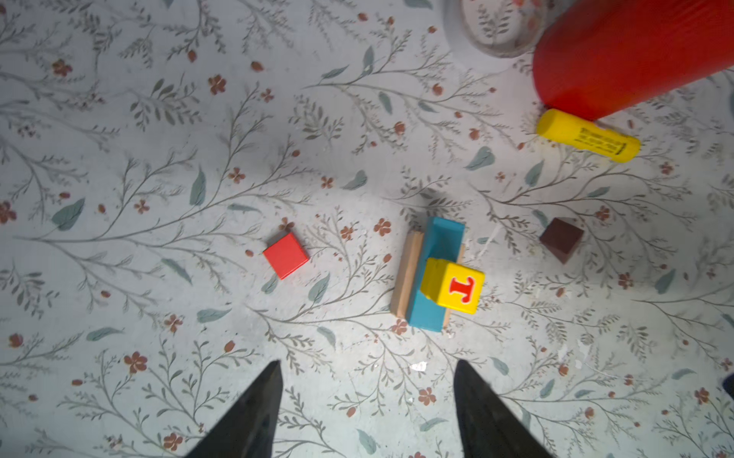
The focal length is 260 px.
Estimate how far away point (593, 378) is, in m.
0.285
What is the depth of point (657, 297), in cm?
29.2
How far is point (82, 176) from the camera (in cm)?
22.8
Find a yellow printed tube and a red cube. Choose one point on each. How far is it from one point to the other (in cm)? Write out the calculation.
Yellow printed tube: pixel (562, 128), depth: about 24.9 cm
Red cube: pixel (286, 256), depth: about 23.4 cm
Offset across the image: about 28.5 cm
Depth offset = 24.9 - 23.4 = 1.5 cm
Straight-line distance = sqrt(offset across the image^2 + depth offset^2) = sqrt(28.5^2 + 1.5^2) = 28.5 cm
